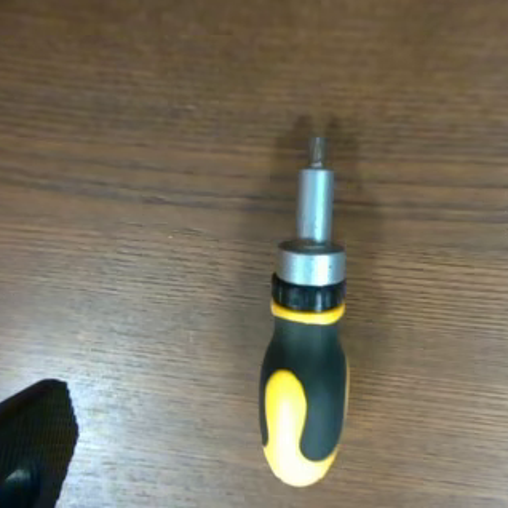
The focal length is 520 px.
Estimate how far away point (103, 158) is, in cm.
18.9
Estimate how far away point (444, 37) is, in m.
0.17
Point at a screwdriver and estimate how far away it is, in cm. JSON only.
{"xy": [305, 369], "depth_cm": 16.3}
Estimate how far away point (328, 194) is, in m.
0.17
